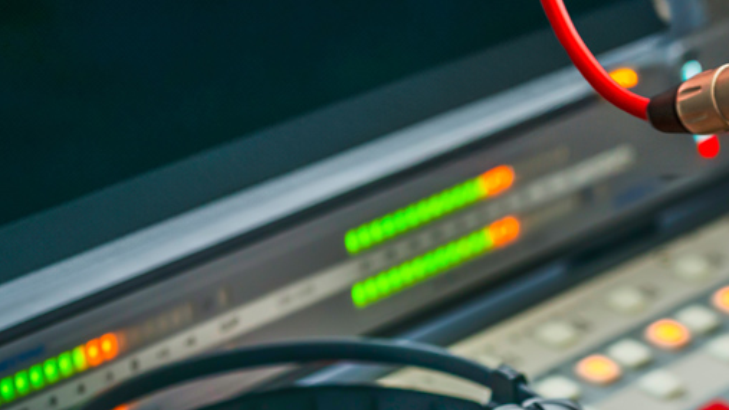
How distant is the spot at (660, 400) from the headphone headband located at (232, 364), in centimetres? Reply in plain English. The distance of the headphone headband located at (232, 364) from the spot at (660, 400) is about 17.4 cm.
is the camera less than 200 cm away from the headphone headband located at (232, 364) Yes
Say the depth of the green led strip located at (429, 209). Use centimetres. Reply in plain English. Seen from the camera, the green led strip located at (429, 209) lies at a depth of 86.6 cm.
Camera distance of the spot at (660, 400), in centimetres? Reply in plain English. From the viewpoint of this photo, the spot at (660, 400) is 83.4 cm away.
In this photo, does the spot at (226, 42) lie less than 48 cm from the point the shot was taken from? No
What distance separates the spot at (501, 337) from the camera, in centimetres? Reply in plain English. The z-distance from the camera to the spot at (501, 337) is 87.6 cm.
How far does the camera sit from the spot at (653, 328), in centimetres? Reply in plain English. The spot at (653, 328) is at a depth of 87.7 cm.
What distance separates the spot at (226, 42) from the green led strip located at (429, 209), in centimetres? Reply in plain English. As the crow flies, the spot at (226, 42) to the green led strip located at (429, 209) is 10.8 cm.
